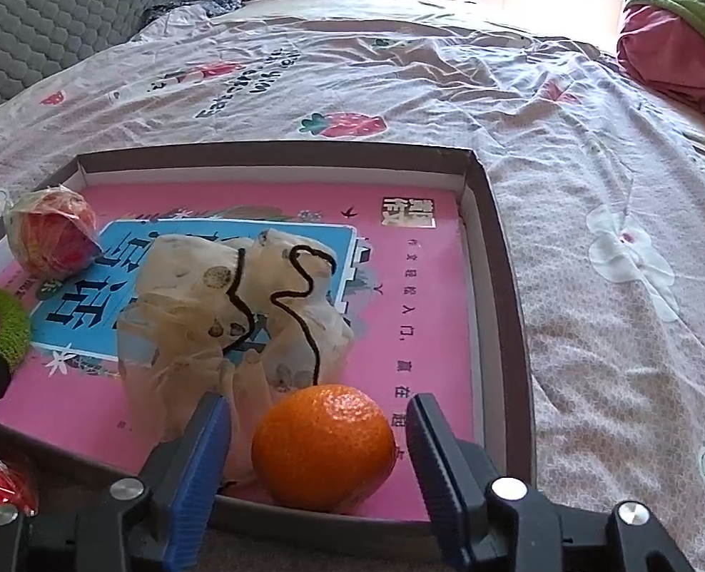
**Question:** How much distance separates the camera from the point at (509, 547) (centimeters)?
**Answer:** 6.2 centimeters

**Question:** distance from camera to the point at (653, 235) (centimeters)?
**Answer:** 25.2 centimeters

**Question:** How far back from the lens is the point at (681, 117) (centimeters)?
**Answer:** 48.4 centimeters

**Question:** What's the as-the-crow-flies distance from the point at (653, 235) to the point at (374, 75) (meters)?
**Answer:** 0.360 meters

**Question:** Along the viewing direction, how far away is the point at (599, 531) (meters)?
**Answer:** 0.064 meters

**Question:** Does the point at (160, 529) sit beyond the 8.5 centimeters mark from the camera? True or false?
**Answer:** False

